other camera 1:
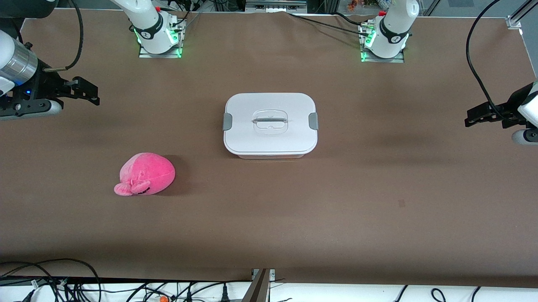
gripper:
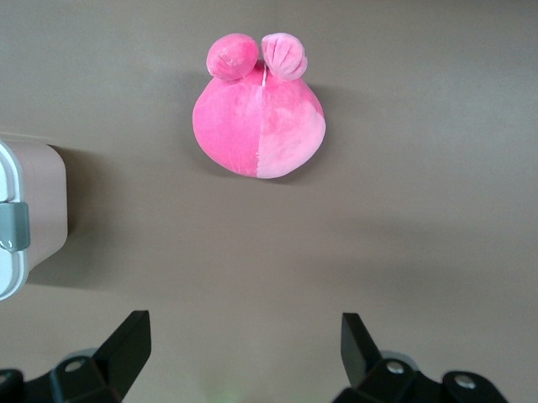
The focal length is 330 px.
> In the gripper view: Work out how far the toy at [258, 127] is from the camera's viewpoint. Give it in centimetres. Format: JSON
{"value_cm": 39.4}
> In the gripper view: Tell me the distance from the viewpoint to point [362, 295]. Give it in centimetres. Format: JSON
{"value_cm": 59.4}
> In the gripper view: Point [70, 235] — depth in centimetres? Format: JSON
{"value_cm": 58.2}
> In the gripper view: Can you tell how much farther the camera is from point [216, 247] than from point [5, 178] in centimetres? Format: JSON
{"value_cm": 17.5}
